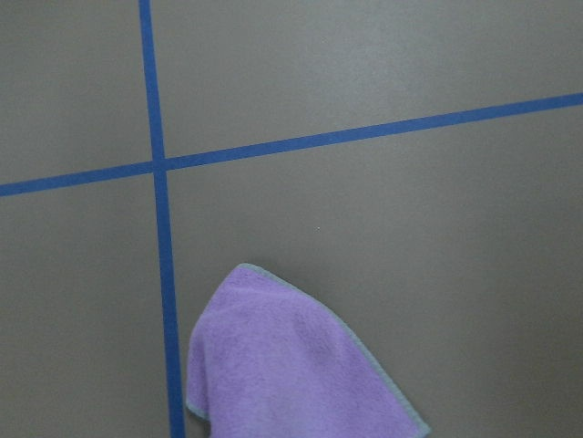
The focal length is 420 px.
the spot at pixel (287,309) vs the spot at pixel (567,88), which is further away spot at pixel (567,88)
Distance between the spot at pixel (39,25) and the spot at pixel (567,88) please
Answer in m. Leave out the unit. 0.449
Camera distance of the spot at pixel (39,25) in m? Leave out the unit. 0.370
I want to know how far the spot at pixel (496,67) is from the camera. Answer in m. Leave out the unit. 0.341
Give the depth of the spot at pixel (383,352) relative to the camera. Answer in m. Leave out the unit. 0.289
